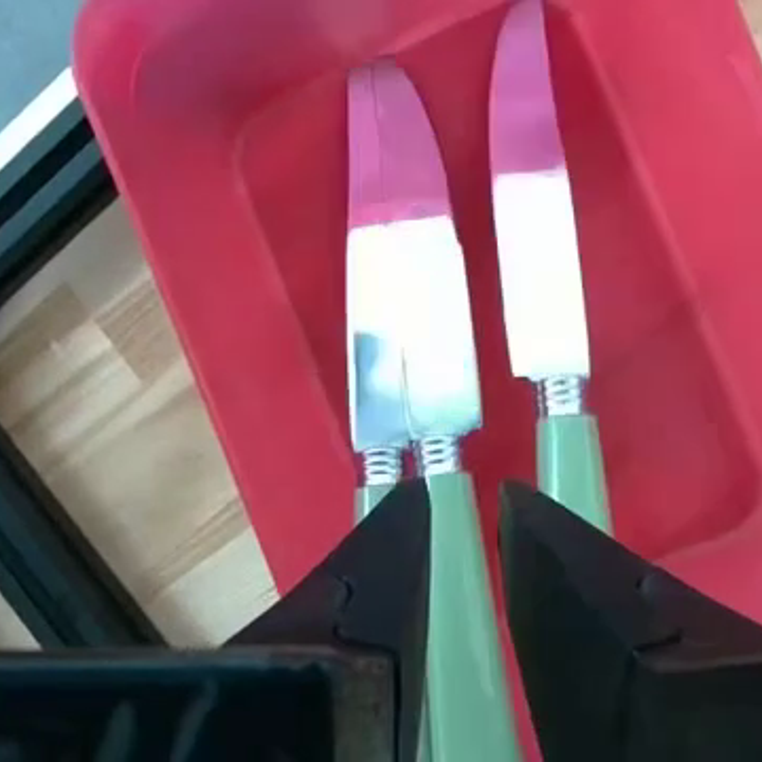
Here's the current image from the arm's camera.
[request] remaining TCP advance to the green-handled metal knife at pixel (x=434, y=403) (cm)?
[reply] 4.6 centimetres.
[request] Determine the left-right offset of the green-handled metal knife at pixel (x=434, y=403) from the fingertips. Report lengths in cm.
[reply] 0.3 centimetres left.
